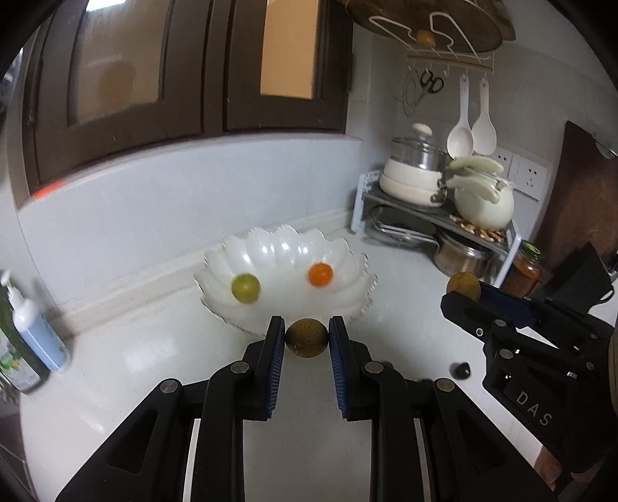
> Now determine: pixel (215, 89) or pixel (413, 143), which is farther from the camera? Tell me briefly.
Looks like pixel (413, 143).
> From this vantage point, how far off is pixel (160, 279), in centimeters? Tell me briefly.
About 37 centimetres.
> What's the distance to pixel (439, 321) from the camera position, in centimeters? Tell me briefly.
Pixel (439, 321) sits about 38 centimetres away.
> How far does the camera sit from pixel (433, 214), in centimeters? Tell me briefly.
47 centimetres from the camera.
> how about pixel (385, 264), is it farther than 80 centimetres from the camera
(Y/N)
N
